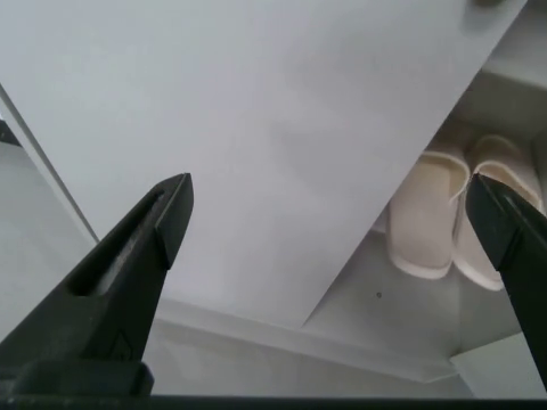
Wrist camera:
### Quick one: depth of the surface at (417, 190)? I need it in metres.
0.381

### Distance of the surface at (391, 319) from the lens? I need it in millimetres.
528

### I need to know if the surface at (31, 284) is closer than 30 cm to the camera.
no

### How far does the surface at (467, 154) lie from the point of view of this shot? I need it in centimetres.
40.5

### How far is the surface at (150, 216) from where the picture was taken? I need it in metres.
0.103

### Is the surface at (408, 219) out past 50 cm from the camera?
no

